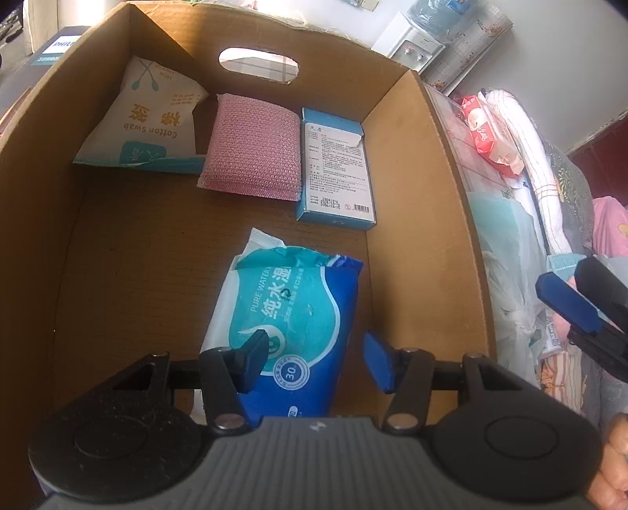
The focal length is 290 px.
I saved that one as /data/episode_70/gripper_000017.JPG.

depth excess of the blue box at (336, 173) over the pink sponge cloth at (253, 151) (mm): 40
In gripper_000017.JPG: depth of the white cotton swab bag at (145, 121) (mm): 181
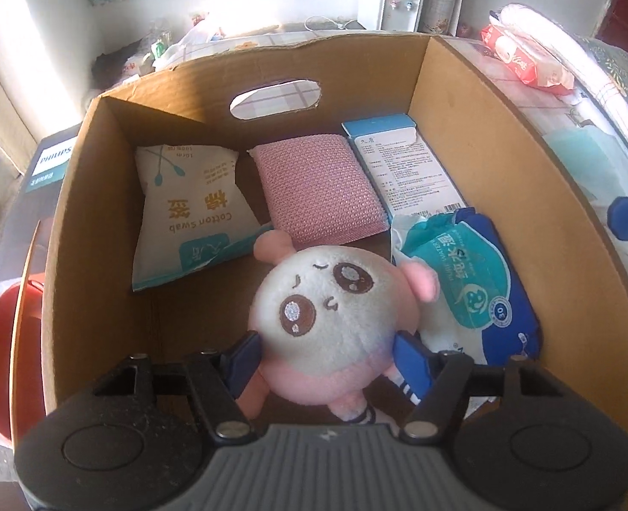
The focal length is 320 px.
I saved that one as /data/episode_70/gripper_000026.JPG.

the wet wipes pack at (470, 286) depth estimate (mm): 185
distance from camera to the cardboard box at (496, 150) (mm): 193
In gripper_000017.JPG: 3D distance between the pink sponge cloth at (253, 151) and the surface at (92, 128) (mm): 143
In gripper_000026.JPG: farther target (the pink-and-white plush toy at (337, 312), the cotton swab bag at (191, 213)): cotton swab bag
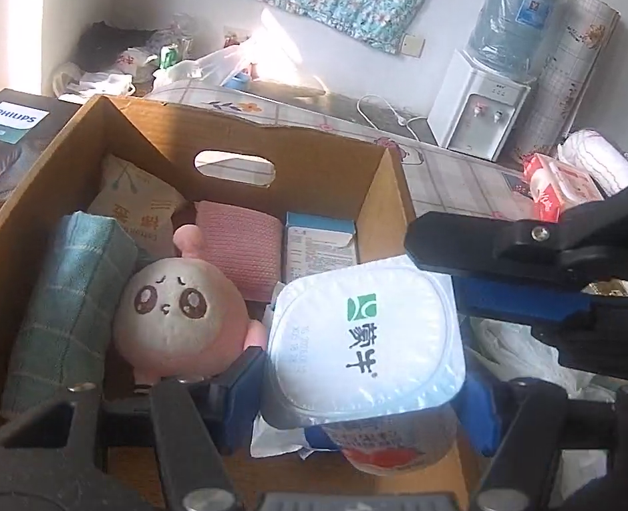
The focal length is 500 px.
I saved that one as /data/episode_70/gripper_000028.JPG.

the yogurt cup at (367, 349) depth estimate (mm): 134
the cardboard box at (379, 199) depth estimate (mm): 450
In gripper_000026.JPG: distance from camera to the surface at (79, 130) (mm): 164
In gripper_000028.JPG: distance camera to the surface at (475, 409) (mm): 108
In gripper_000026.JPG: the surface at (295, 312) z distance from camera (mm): 137
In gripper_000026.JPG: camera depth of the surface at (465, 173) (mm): 236
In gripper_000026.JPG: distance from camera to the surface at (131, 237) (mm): 202
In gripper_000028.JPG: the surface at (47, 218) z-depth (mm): 338
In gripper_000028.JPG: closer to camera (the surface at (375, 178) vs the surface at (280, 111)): surface at (375, 178)
